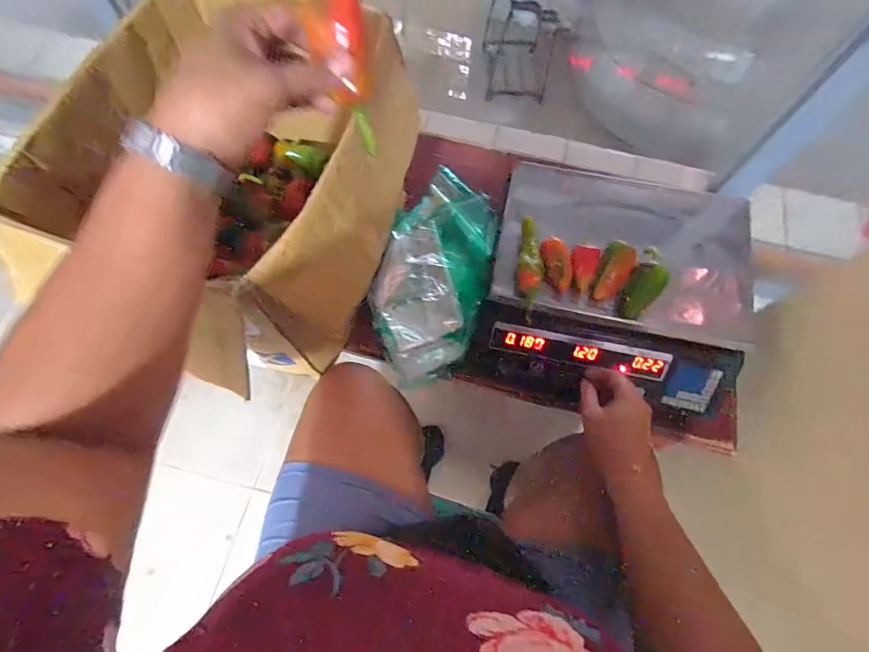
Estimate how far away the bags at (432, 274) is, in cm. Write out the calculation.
Opposite edges: (465, 183), (400, 380)
Real size ≈ 31.6 cm
Size in pixels = √((465 - 400)² + (380 - 183)²) = 207 px
Focal length ≈ 420 px
Distance from the camera = focal length × real size / size in pixels = 420 × 31.6 / 207 = 64.1 cm
